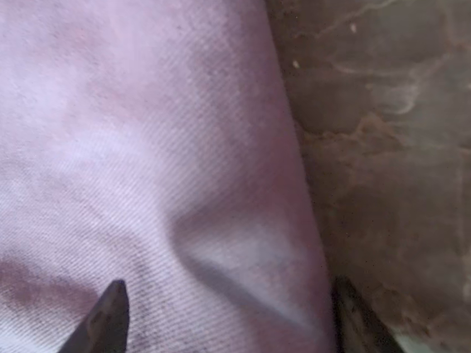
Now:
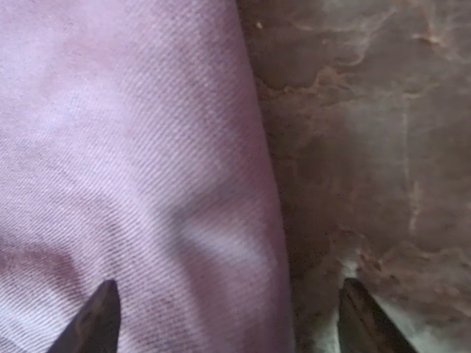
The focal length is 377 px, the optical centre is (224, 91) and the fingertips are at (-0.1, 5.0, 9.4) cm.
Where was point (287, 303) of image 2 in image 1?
out of view
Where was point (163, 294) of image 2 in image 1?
[195, 346]
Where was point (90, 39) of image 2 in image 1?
[117, 83]
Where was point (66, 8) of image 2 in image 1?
[91, 47]
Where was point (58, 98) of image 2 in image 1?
[82, 137]
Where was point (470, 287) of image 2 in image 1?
out of view
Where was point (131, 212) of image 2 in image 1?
[162, 255]
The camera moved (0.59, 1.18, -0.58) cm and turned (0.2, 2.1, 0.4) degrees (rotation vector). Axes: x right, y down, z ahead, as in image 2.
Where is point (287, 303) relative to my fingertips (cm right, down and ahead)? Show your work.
In image 1: out of view, so can't triangulate
Estimated depth ≈ 10.6 cm
Right of the camera ≈ 1.8 cm
Down from the camera ≈ 5.6 cm
From the fingertips = (right, down, depth) - fingertips = (1.8, 5.6, 10.6) - (-0.1, 5.0, 9.4) = (1.9, 0.6, 1.2) cm
Between the fingers? maybe
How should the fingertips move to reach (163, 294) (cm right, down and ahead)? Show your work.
In image 1: (195, 346)
Lens distortion: small
Corrected for the turn = (195, 346) rotated by (-0.2, -2.1, -0.4) degrees = (183, 349)
Parallax in y = 349 - 294 = 55 px
Pixels from centre = 349 - 91 = 258 px
Depth = (focal length * move down - pixels from centre * move ahead) / parallax = (377 * 1.18 - 258 * (-0.58)) / 55 = (444.86 - (-149.64)) / 55 = 594.5 / 55 = 10.8 cm
Right of the camera ≈ -1.8 cm
Down from the camera ≈ 5.5 cm
From the fingertips = (right, down, depth) - fingertips = (-1.8, 5.5, 10.8) - (-0.1, 5.0, 9.4) = (-1.7, 0.5, 1.4) cm
Between the fingers? maybe
